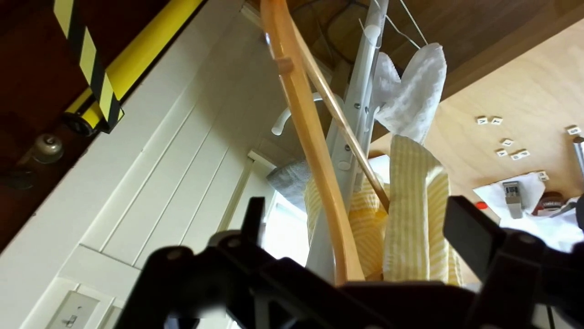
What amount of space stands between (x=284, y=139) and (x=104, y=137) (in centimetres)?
61.4

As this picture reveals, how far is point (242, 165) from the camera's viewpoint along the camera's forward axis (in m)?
1.142

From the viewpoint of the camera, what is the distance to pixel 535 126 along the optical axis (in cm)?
74.2

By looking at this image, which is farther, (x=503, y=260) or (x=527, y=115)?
(x=527, y=115)

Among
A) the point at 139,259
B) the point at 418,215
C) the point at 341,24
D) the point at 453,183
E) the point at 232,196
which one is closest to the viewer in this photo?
the point at 418,215

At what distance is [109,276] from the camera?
0.792 metres

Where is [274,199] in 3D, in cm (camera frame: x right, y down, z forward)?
(-7.0, 11.3, 116.7)

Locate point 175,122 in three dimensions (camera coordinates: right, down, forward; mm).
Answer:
(-378, -143, 1067)

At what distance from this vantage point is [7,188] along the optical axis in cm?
79.6

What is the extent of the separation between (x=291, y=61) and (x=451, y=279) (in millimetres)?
281

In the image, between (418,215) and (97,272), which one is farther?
(97,272)

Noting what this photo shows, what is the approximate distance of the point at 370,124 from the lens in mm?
519

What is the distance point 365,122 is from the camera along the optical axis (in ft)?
1.664

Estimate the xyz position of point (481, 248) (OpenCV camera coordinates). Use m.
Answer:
(0.072, 0.032, 0.130)

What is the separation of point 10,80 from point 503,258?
1.163 metres

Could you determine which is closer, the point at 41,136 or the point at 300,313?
the point at 300,313

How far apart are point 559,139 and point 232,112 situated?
949mm

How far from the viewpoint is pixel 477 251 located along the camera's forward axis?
0.436 ft

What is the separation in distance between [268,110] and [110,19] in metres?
0.618

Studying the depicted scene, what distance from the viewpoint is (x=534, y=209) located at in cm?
92.6

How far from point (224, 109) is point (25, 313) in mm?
779

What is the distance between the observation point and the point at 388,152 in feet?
3.051

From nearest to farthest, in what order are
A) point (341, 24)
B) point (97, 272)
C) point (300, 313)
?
point (300, 313)
point (97, 272)
point (341, 24)
